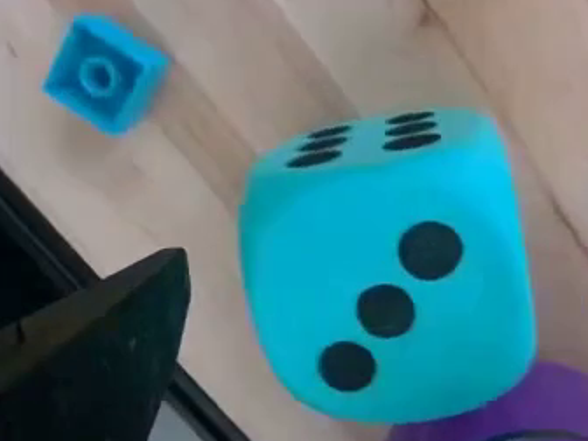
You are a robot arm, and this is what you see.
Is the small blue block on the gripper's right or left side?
left

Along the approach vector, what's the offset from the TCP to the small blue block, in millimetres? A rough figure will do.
115

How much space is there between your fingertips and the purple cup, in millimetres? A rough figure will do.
78

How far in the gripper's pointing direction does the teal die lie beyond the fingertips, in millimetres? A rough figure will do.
40

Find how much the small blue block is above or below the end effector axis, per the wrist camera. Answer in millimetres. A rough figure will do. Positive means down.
-20

